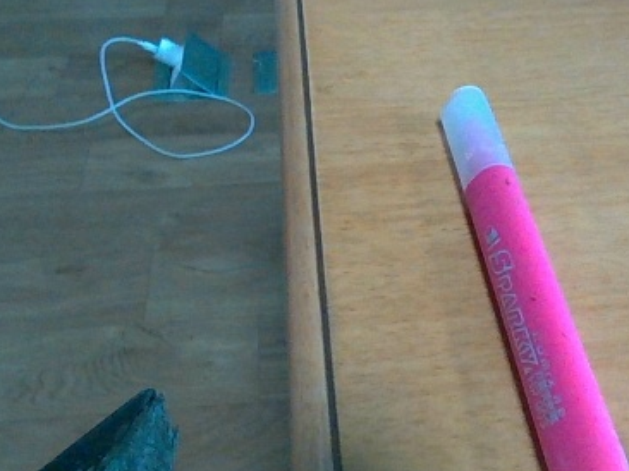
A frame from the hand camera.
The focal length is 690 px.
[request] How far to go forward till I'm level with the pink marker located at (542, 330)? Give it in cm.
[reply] 5.1 centimetres
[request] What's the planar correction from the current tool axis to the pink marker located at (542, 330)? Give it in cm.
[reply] 2.7 centimetres to the right, then 2.1 centimetres down
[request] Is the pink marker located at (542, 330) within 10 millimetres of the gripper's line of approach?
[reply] nope
